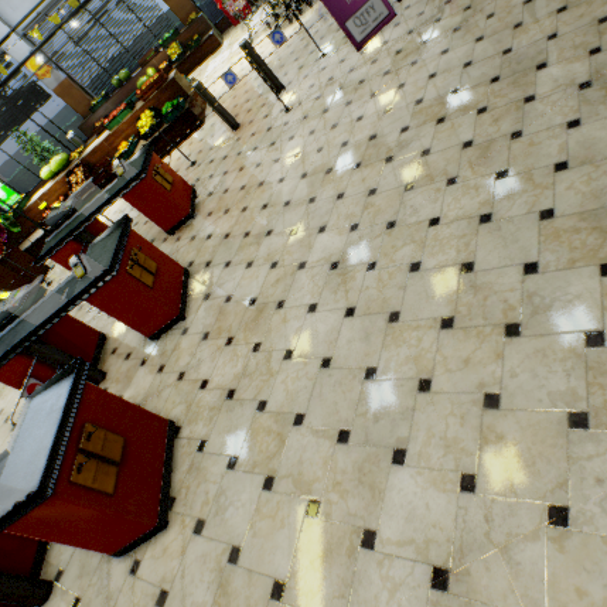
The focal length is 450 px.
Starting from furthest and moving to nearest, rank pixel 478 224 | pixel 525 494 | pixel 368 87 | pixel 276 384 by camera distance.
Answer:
pixel 368 87 → pixel 276 384 → pixel 478 224 → pixel 525 494

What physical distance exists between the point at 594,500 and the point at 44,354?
525cm

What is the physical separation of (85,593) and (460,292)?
355 centimetres

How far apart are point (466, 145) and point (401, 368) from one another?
7.04 feet

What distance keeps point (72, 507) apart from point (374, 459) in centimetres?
194

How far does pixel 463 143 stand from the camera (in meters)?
3.79

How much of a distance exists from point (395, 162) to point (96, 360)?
4.32 metres

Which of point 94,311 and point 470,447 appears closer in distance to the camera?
point 470,447

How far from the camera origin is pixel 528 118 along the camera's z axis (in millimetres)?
3427

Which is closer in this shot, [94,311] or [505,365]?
[505,365]

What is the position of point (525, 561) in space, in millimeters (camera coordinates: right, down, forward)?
(972, 1111, 1959)

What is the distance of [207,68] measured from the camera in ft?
45.3

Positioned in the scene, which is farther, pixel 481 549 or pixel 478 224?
pixel 478 224

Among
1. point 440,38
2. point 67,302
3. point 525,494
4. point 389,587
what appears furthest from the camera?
point 440,38

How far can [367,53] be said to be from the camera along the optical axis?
6.44 metres

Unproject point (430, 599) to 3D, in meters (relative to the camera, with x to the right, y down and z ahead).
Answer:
(0.60, 1.35, 2.14)

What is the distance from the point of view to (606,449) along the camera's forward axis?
195 centimetres

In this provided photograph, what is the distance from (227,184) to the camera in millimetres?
6911

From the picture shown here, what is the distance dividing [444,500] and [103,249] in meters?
4.47

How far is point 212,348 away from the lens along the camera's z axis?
456cm

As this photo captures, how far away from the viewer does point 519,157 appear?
3.25 metres

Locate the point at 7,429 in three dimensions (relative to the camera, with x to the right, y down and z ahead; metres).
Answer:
(-3.88, 1.63, 6.72)

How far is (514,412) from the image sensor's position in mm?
2308
